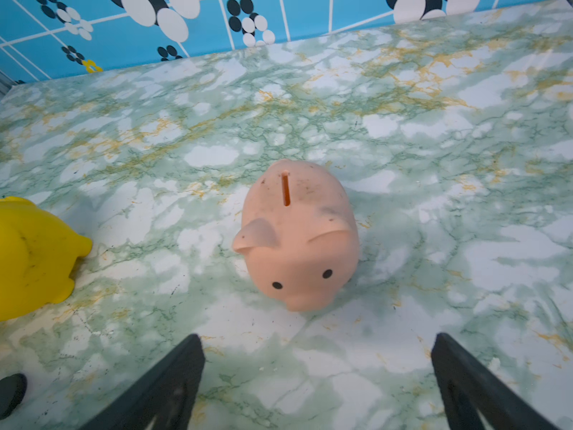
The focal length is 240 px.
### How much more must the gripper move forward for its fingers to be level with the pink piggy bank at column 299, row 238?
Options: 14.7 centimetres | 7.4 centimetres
7.4 centimetres

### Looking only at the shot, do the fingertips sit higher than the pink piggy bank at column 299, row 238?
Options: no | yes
no

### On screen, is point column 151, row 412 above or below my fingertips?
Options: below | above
below

